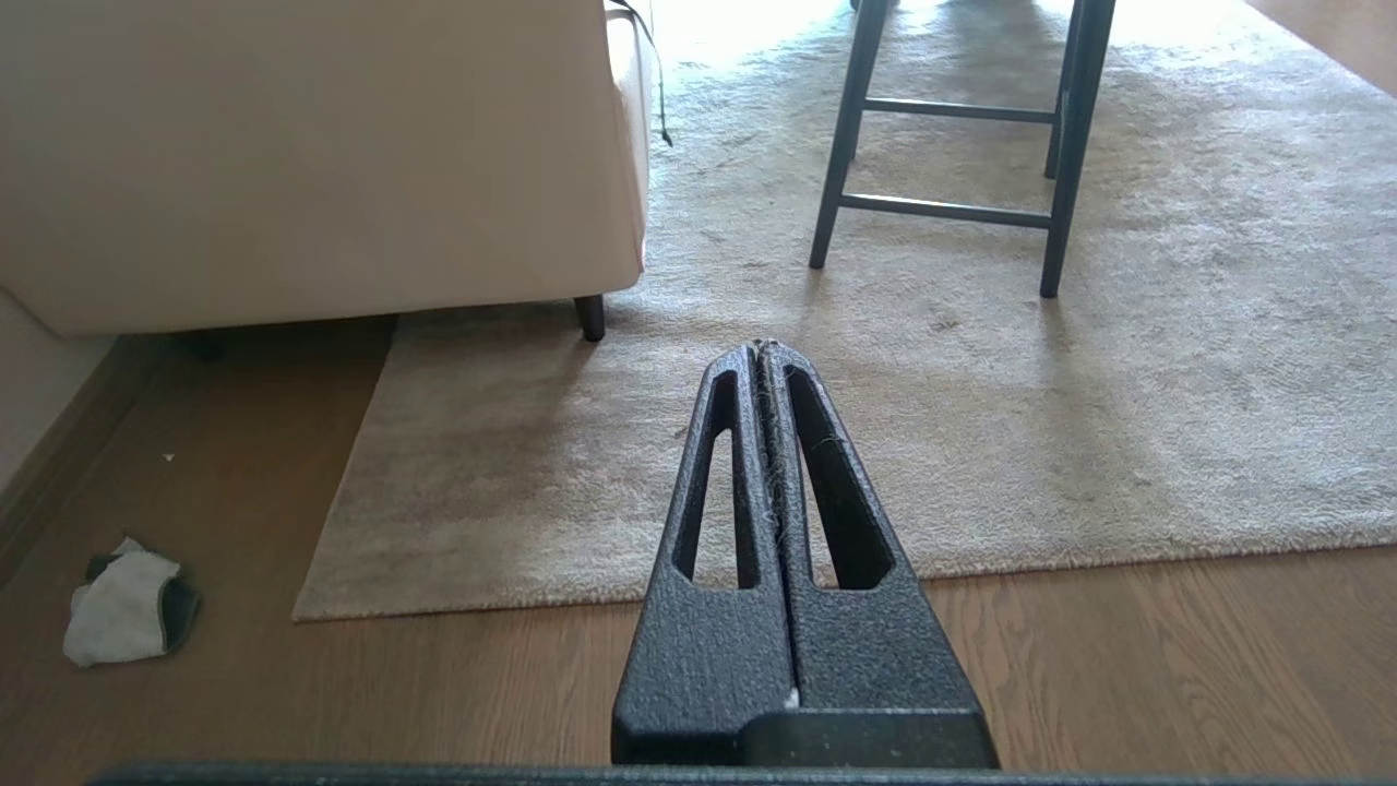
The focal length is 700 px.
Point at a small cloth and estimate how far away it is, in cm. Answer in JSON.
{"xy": [133, 607], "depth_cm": 81.6}
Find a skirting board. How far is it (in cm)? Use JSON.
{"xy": [56, 465], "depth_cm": 97.7}
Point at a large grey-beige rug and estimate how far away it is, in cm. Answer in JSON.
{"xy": [1147, 418], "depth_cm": 93.0}
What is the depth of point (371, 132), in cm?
78.0
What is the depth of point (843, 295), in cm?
113.9
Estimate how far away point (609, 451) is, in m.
0.959
